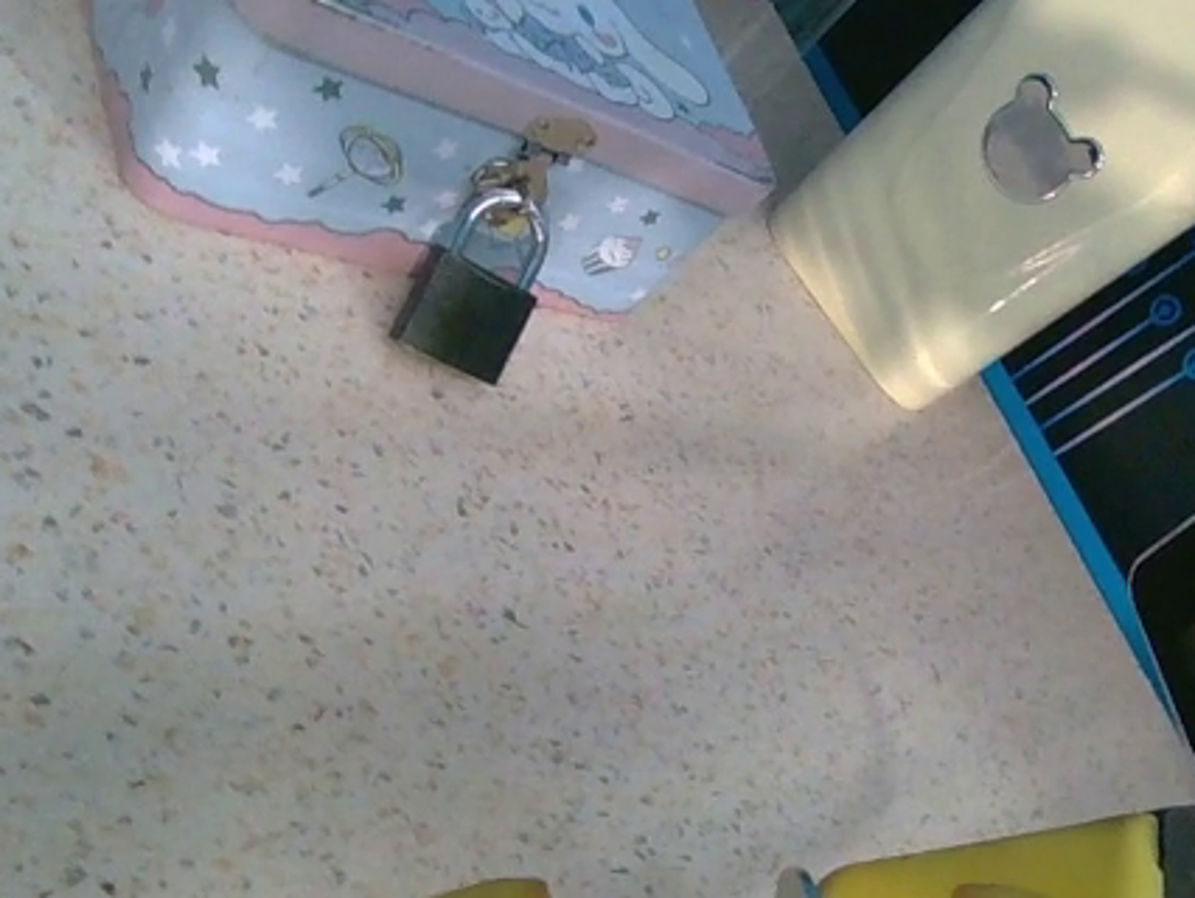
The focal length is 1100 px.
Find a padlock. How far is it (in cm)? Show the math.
Position in the image: (461, 318)
Endpoints: (442, 360), (521, 195)
Apparent size = √((521 - 442)² + (360 - 195)²) = 183 px
Physical size ≈ 4.9 cm
Distance from the camera = focal length · physical size / apparent size = 1100 · 4.9 / 183 = 29.5 cm
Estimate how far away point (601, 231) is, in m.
0.329
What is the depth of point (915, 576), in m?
0.438
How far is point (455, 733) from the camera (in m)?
0.246
